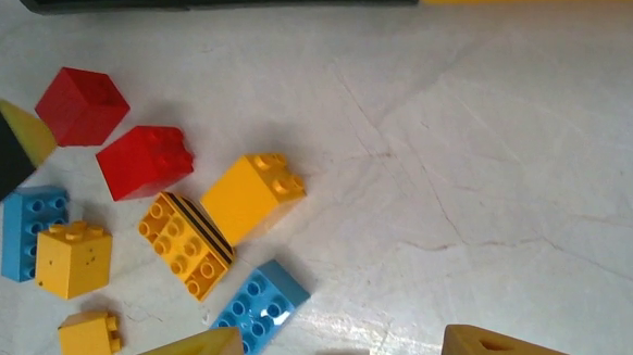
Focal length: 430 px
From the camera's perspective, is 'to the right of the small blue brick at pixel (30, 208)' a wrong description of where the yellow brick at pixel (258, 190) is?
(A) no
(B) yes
A

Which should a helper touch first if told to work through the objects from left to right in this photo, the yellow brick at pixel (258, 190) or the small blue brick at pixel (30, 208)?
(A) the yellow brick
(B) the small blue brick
B

